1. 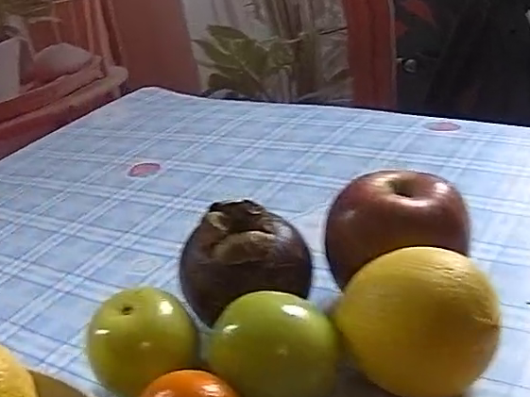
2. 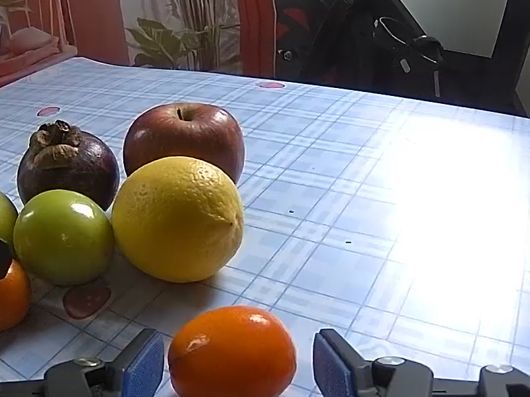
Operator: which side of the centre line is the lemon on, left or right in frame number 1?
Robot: right
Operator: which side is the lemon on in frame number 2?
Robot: left
